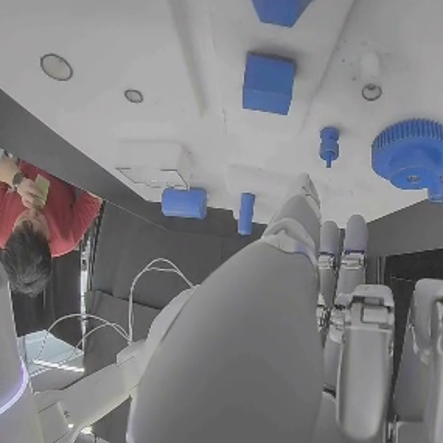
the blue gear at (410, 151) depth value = 95 mm
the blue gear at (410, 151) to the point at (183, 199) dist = 243 mm
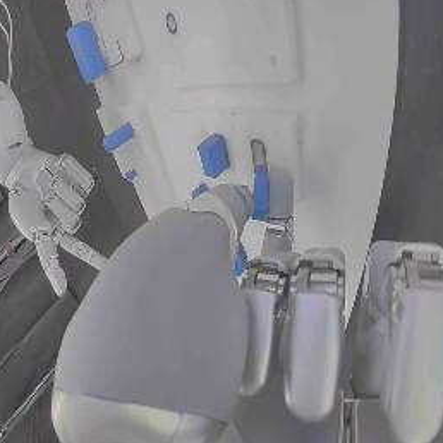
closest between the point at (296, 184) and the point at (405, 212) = The point at (405, 212)
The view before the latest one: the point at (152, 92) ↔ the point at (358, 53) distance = 109 mm
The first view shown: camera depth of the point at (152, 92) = 119 mm
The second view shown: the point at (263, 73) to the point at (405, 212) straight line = 100 mm
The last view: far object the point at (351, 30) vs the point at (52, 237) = The point at (52, 237)
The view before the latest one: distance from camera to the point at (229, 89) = 108 mm
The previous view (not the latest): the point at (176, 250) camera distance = 1138 mm
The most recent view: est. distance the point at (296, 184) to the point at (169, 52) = 122 mm
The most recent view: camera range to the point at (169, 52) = 158 mm
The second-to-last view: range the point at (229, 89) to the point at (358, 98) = 71 mm
